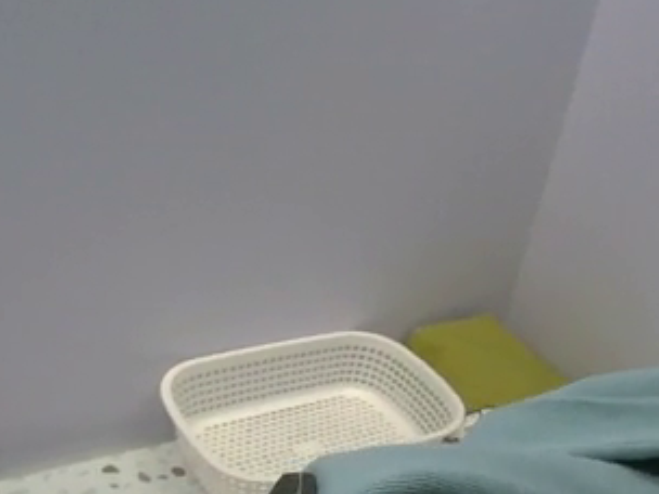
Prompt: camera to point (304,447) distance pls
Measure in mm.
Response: Depth: 1057 mm.

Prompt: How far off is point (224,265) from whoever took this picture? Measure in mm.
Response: It's 1021 mm away.

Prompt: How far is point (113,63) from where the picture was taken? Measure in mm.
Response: About 852 mm.

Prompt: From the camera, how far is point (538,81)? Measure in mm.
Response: Somewhere near 1138 mm.

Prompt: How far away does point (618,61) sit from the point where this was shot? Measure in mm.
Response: I'd estimate 1112 mm.

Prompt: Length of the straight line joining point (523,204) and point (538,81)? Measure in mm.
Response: Just about 184 mm.

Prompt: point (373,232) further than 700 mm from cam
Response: Yes.

